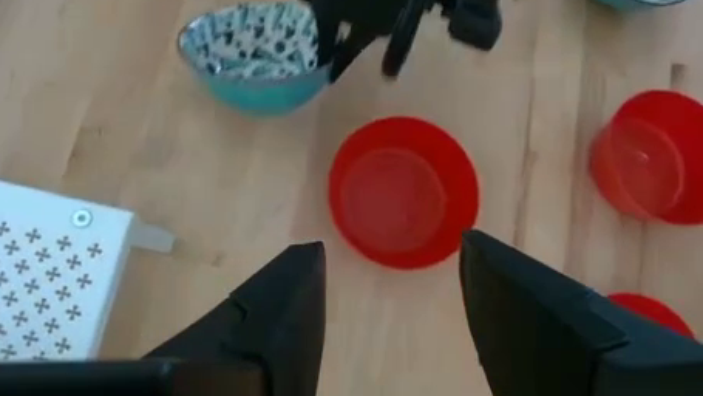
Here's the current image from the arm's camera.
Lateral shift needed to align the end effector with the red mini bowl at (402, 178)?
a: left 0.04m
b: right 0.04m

b

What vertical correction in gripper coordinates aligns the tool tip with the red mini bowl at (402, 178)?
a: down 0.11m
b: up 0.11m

a

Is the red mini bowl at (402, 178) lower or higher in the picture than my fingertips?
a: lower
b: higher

b

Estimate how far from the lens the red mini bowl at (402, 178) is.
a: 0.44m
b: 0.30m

a

